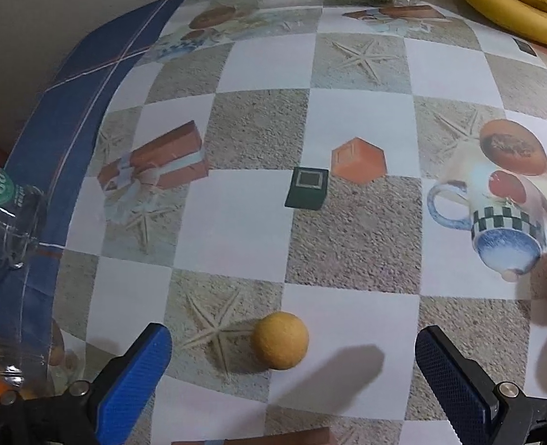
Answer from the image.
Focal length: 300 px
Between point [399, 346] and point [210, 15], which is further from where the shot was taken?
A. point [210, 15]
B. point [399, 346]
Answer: A
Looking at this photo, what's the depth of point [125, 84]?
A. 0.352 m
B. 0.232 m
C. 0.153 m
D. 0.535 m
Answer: B
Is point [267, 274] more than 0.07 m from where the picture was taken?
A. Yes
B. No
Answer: A
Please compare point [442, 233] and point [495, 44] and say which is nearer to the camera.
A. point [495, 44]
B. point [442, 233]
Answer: B
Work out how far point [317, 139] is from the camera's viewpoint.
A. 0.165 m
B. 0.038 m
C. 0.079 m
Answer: A
